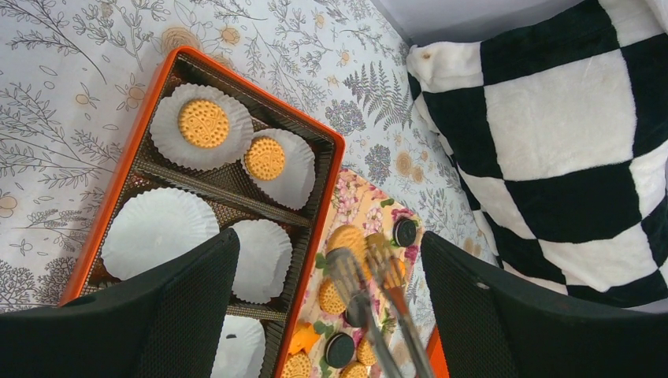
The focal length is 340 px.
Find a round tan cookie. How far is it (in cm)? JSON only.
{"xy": [202, 117], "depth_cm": 33.2}
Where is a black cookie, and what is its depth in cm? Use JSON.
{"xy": [339, 350], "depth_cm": 45.1}
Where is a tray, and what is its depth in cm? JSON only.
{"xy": [224, 185], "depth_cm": 35.5}
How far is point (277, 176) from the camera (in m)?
0.395
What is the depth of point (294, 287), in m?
0.370
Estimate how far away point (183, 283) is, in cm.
9.4
